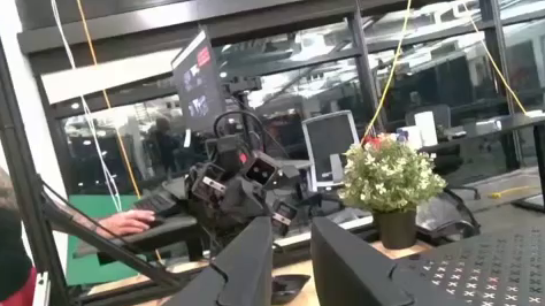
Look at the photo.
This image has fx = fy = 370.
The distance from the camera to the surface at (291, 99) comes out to 12.6 feet.
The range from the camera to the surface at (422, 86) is 13.0 feet.
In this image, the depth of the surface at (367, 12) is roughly 12.6 feet.
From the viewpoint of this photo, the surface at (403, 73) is 12.9 feet away.
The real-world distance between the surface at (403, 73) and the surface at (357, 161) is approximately 11.6 feet.
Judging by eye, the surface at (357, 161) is 2.3 feet from the camera.
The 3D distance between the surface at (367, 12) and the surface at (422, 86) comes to 3.1 feet.
